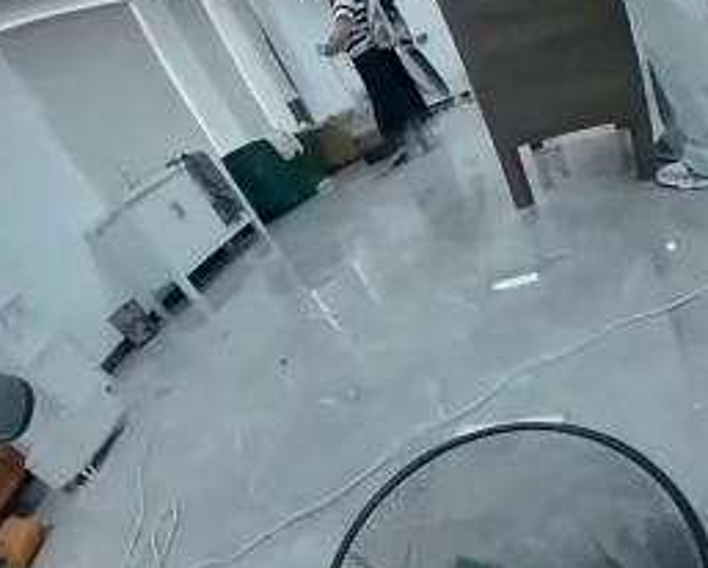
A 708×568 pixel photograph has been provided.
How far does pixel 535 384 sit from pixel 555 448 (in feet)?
1.31

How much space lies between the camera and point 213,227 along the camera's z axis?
303.8 cm

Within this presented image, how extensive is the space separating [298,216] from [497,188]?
191.9 centimetres

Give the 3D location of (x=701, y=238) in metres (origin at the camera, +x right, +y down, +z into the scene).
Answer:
(0.709, -0.148, 0.714)

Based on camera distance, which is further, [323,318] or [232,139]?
[232,139]

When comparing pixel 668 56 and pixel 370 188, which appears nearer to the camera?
pixel 668 56

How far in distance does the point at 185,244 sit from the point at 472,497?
285.7cm

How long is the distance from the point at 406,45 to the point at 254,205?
1.65 m

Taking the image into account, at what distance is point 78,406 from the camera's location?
1.68 metres

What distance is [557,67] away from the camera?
1024 mm

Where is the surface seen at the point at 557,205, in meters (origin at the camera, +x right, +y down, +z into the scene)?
(0.587, -0.262, 1.180)

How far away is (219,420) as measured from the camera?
3.730 ft

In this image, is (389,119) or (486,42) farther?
(389,119)

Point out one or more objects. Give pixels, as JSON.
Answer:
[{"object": "black wire-mesh trash bin", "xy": [648, 530]}]

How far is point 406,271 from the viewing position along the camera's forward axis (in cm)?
128.7

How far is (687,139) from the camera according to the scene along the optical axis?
0.90 m

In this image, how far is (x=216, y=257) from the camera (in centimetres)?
338.0

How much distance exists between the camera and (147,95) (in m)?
3.68
